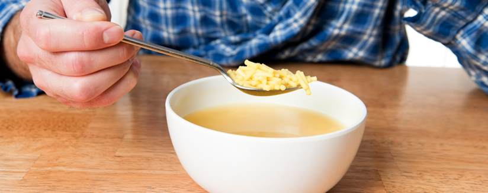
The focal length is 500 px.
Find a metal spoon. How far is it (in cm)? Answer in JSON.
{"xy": [189, 58], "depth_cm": 37.6}
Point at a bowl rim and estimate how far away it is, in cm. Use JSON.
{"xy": [264, 139], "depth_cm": 30.5}
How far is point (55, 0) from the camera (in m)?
0.397
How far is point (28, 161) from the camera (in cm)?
39.6
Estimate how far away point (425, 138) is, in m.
0.457
